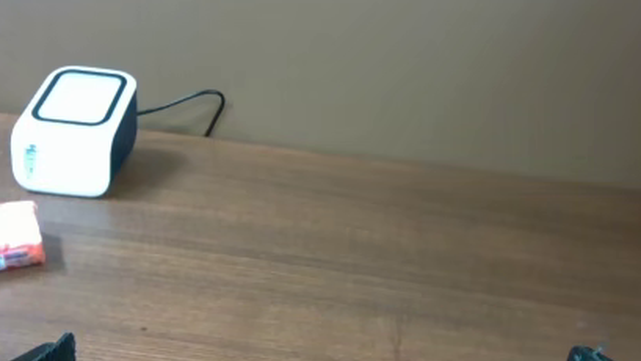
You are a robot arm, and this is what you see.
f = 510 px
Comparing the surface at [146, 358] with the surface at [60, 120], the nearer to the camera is the surface at [146, 358].
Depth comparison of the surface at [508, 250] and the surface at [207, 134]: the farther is the surface at [207, 134].
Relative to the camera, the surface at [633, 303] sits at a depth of 43.0 cm.
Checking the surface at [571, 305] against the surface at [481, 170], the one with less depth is the surface at [571, 305].
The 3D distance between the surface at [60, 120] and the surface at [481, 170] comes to 48.0 cm.
